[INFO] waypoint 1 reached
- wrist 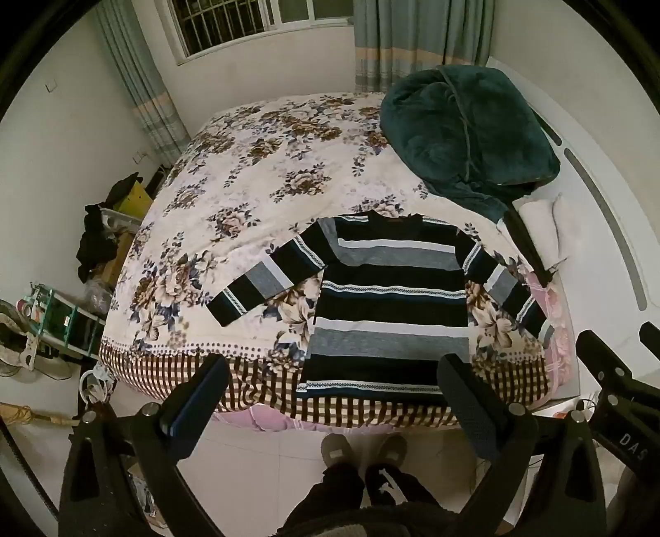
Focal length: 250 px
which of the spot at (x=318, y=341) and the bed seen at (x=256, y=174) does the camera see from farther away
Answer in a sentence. Of the spot at (x=318, y=341) and the bed seen at (x=256, y=174), the one farther from the camera is the bed seen at (x=256, y=174).
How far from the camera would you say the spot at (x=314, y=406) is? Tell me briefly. The depth of the spot at (x=314, y=406) is 56.7 centimetres.
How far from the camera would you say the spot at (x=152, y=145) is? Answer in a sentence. Looking through the camera, the spot at (x=152, y=145) is about 161.5 centimetres away.
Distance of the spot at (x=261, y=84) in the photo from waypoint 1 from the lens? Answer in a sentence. The spot at (x=261, y=84) in the photo from waypoint 1 is at a depth of 138.1 centimetres.
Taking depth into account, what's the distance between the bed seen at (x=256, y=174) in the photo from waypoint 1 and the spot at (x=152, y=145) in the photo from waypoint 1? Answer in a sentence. In the real scene, the bed seen at (x=256, y=174) in the photo from waypoint 1 and the spot at (x=152, y=145) in the photo from waypoint 1 are separated by 163.8 centimetres, point to point.
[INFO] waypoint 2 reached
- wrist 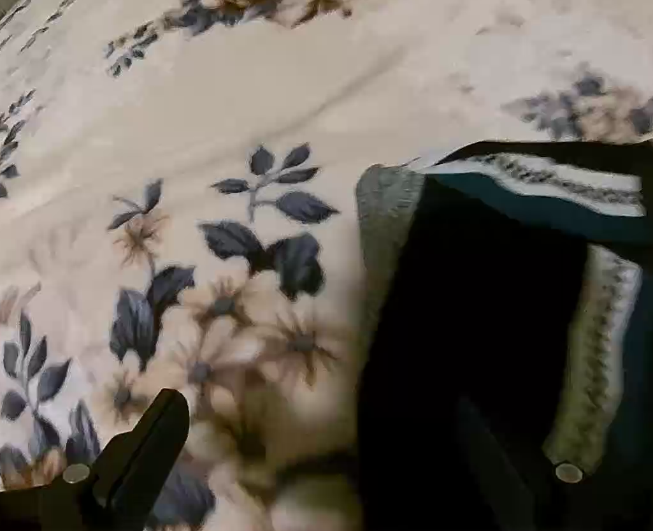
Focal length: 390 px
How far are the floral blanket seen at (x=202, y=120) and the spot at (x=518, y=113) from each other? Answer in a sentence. From the floral blanket seen at (x=202, y=120) to the spot at (x=518, y=113) it is 18.8 centimetres.
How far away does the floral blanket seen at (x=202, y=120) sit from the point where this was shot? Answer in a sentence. The floral blanket seen at (x=202, y=120) lies at roughly 22.1 centimetres from the camera.
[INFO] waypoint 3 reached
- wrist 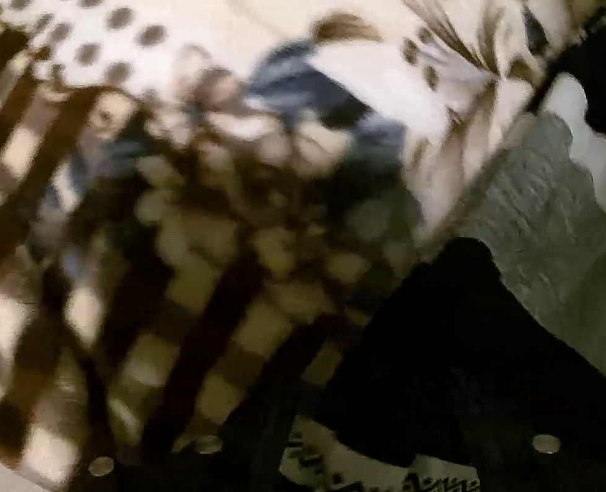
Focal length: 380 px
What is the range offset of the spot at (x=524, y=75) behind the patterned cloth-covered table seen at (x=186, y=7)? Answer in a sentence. Seen from the camera, the spot at (x=524, y=75) lies further off than the patterned cloth-covered table seen at (x=186, y=7) by about 3.0 centimetres.
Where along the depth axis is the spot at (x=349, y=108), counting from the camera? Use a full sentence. The distance from the camera to the spot at (x=349, y=108) comes out to 17.1 centimetres.
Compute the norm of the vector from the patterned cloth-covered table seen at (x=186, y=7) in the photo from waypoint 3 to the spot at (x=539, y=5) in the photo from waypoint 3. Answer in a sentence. The patterned cloth-covered table seen at (x=186, y=7) in the photo from waypoint 3 and the spot at (x=539, y=5) in the photo from waypoint 3 are 23.0 centimetres apart.
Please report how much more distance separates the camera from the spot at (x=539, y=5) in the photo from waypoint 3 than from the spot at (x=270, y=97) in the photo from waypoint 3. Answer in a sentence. Taking the spot at (x=270, y=97) in the photo from waypoint 3 as the reference, the spot at (x=539, y=5) in the photo from waypoint 3 is farther away by 2.5 centimetres.
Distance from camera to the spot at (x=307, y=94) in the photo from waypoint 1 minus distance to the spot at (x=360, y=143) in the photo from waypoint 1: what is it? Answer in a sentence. The spot at (x=307, y=94) in the photo from waypoint 1 sits deeper in the scene than the spot at (x=360, y=143) in the photo from waypoint 1, by 44.5 centimetres.
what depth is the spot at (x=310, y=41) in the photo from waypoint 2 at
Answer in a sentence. The distance from the camera to the spot at (x=310, y=41) in the photo from waypoint 2 is 23.3 centimetres.
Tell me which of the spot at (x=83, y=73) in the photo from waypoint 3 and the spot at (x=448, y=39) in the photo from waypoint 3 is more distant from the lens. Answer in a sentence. Checking the spot at (x=83, y=73) in the photo from waypoint 3 against the spot at (x=448, y=39) in the photo from waypoint 3, the farther from the camera turns out to be the spot at (x=448, y=39) in the photo from waypoint 3.
